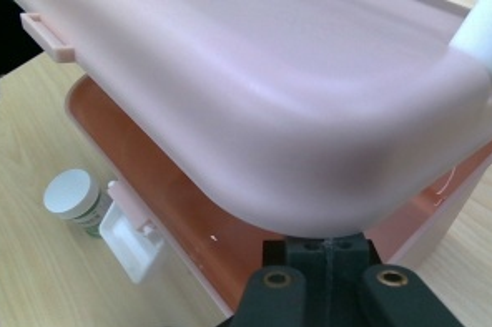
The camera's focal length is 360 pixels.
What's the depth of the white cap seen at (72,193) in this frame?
0.283 m or so.
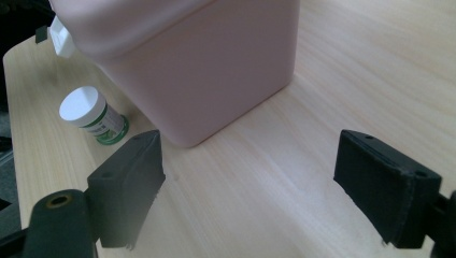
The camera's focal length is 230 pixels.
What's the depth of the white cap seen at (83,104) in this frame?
0.217 m or so.
